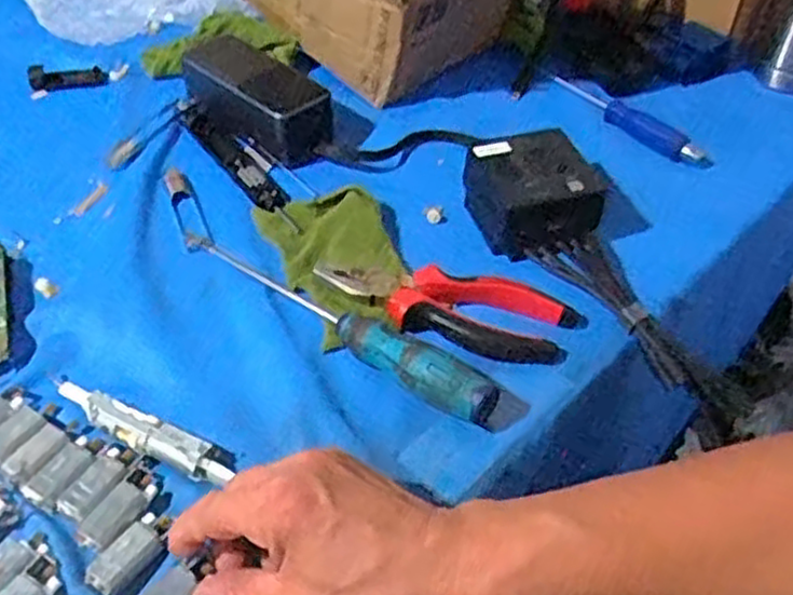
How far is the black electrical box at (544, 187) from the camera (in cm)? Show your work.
Opposite edges: (464, 194), (607, 194)
Actual size across the view ≈ 9.9 cm
Size in pixels = 607 − 464 = 143 px
Focal length ≈ 790 px
Depth = focal length × actual size / size in pixels = 790 × 9.9 / 143 = 54.7 cm
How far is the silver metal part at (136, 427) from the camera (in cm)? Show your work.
Opposite edges: (57, 388), (235, 475)
Actual size across the view ≈ 10.9 cm
Size in pixels = √((235 − 57)² + (475 − 388)²) = 198 px
Depth = focal length × actual size / size in pixels = 790 × 10.9 / 198 = 43.5 cm
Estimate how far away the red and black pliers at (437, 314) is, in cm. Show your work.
Opposite edges: (313, 272), (566, 353)
Actual size across the view ≈ 16.7 cm
Size in pixels = √((566 − 313)² + (353 − 272)²) = 266 px
Depth = focal length × actual size / size in pixels = 790 × 16.7 / 266 = 49.6 cm
